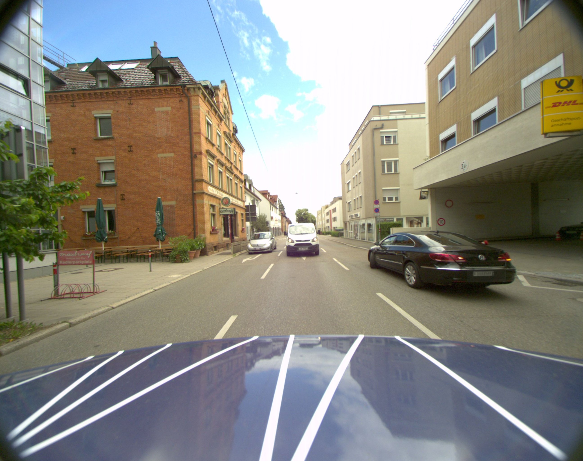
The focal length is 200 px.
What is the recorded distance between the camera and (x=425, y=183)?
1379cm

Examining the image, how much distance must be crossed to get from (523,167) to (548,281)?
256 inches

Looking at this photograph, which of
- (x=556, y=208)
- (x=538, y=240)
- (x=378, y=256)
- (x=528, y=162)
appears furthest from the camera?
(x=556, y=208)

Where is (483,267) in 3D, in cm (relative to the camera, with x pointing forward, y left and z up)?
(409, -381, -70)

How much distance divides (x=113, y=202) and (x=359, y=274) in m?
16.5

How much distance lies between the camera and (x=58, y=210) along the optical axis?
3.88 meters

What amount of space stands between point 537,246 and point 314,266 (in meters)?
12.7

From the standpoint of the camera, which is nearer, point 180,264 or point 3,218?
point 3,218

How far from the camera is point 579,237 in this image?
1180cm

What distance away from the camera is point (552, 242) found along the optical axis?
12.5m

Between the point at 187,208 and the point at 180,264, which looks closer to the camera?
the point at 180,264

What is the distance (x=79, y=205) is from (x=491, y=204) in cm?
2116

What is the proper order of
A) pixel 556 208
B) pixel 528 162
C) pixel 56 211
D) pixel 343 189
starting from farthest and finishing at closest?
1. pixel 343 189
2. pixel 556 208
3. pixel 528 162
4. pixel 56 211

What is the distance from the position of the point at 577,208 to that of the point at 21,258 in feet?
89.2

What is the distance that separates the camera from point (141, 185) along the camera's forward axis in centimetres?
1396

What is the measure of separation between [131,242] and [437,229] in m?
21.5

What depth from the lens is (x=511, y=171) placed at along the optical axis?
10353mm

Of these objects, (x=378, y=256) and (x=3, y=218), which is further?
(x=378, y=256)

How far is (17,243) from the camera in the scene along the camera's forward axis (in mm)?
3058

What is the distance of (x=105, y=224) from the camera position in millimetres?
12248

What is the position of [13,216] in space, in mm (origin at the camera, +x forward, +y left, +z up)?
(3162, 4310, 249)

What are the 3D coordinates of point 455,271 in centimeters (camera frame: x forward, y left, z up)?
(421, -334, -79)

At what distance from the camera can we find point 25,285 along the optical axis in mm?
7570
